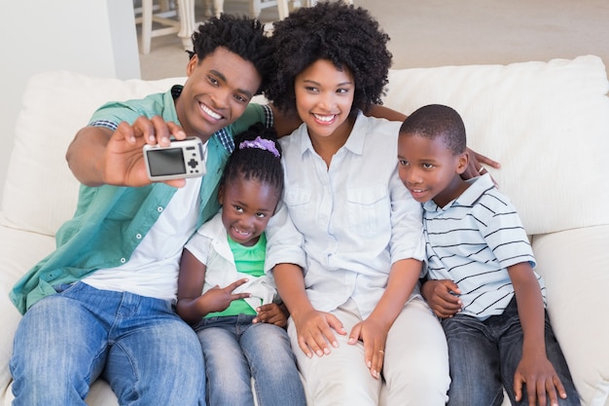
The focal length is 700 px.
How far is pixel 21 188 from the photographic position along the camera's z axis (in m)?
1.85

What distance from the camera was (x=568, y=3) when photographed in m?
5.77

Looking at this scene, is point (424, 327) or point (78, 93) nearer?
point (424, 327)

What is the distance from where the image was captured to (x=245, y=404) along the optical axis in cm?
142

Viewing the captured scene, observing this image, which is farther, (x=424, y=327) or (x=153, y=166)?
(x=424, y=327)

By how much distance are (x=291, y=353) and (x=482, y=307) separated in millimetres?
441

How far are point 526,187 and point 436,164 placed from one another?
32 cm

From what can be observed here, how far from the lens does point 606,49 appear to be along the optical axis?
178 inches

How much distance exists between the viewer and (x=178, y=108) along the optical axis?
167 centimetres

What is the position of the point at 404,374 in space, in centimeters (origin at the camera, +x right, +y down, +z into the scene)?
(20, 34, 141)

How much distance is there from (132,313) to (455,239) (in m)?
0.74

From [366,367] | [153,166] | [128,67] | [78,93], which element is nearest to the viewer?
[153,166]

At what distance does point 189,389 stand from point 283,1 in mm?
3587

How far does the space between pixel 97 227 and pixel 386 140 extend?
0.70 meters

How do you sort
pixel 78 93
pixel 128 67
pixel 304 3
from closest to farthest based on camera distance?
pixel 78 93 < pixel 128 67 < pixel 304 3

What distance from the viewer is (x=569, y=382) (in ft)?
4.59

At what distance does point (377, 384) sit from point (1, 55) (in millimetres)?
1647

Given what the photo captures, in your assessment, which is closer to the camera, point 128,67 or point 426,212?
point 426,212

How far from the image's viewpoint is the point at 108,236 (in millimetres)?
1602

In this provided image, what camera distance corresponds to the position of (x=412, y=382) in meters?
1.39

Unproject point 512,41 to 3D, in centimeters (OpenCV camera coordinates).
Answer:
(140, -109, 473)

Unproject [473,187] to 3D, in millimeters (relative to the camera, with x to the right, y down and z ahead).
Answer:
(384, -35, 1600)

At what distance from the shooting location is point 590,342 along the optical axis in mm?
1378
